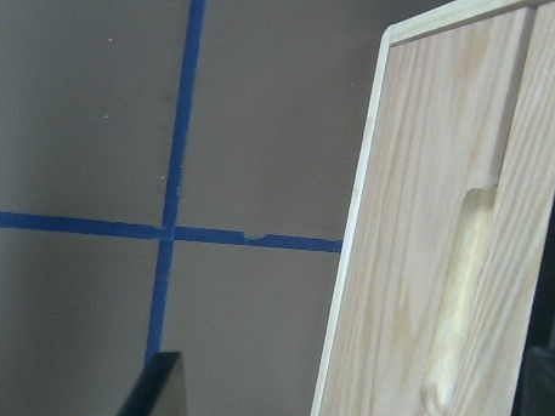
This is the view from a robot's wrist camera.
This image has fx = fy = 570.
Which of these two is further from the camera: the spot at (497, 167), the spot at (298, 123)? The spot at (298, 123)
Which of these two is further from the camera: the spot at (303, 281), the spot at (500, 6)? The spot at (303, 281)
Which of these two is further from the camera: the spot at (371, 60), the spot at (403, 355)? The spot at (371, 60)
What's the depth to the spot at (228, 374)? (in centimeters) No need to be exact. About 42 centimeters
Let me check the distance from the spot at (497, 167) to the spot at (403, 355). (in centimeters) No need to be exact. About 12 centimeters
